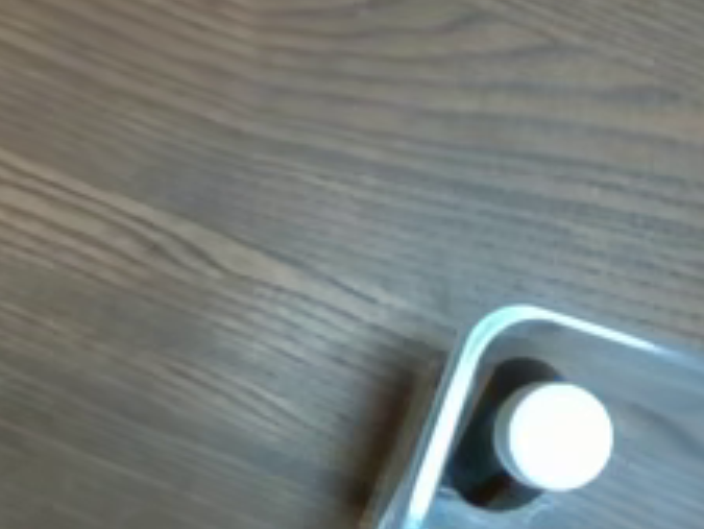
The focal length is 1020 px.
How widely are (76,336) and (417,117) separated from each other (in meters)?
0.159

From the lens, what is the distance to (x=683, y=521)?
1.327 ft

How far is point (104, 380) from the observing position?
0.382 m

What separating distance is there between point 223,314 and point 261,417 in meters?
0.042

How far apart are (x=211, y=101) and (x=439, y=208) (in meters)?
0.099

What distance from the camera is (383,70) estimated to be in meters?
0.413

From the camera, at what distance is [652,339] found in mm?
413

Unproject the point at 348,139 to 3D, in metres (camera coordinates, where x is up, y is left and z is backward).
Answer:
(0.049, 0.002, -0.407)

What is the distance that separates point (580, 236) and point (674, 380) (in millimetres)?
68

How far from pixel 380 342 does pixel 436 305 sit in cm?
2.7

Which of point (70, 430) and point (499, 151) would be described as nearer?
point (70, 430)

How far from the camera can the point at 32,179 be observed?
15.31 inches

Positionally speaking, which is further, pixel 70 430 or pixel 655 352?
pixel 655 352

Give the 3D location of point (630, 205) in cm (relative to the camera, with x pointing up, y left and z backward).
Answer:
(2.3, -10.9, -41.9)

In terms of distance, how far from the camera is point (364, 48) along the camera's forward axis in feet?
1.356

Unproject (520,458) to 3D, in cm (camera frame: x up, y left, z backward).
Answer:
(-5.4, -4.6, -28.3)

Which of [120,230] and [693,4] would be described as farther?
[693,4]

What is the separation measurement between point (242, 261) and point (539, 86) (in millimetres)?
138

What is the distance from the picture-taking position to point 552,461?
0.931 ft

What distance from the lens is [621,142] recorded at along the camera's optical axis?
42.2 cm

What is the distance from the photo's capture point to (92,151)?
393 millimetres
